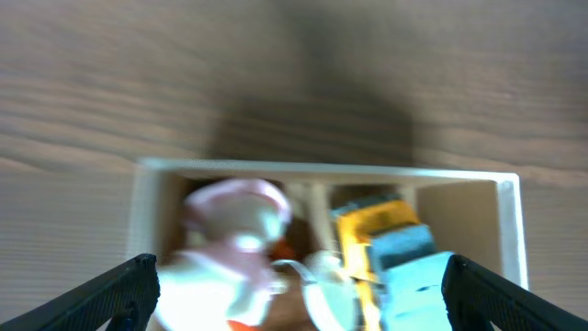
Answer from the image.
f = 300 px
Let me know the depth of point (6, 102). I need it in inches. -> It's roughly 8.7 inches from the lens.
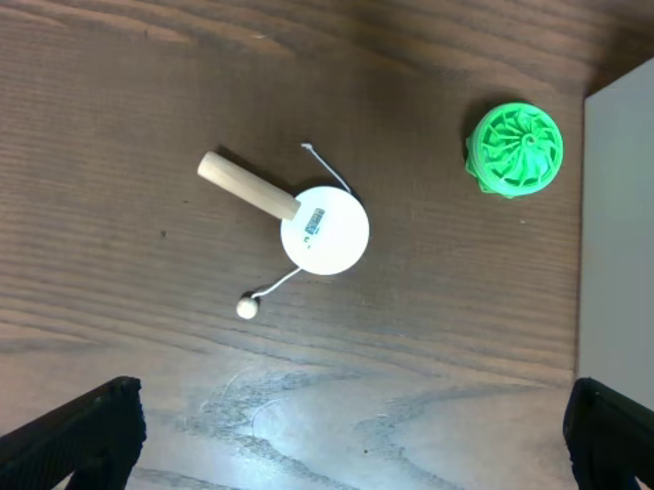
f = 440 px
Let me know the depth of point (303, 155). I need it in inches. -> It's roughly 10.4 inches from the lens.
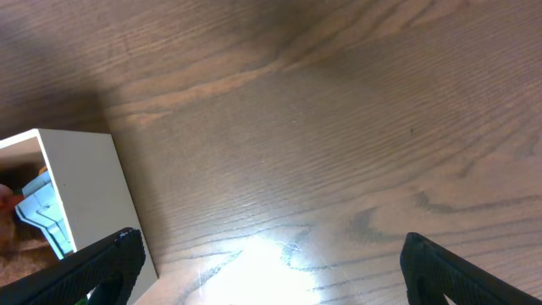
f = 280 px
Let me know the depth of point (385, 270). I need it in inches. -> It's roughly 12.2 inches from the lens.
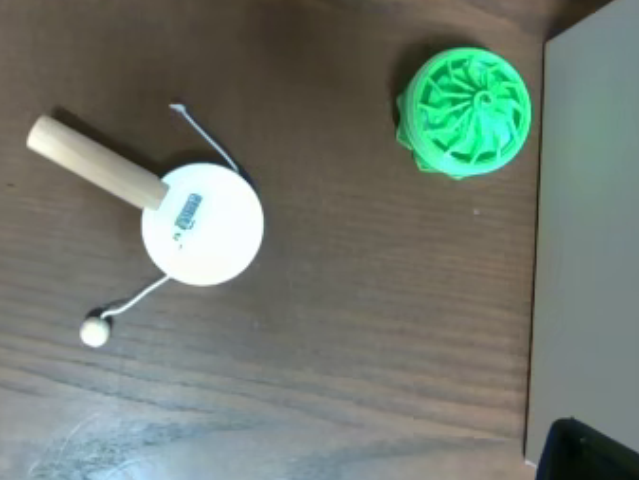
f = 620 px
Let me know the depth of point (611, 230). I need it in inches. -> It's roughly 9.4 inches from the lens.
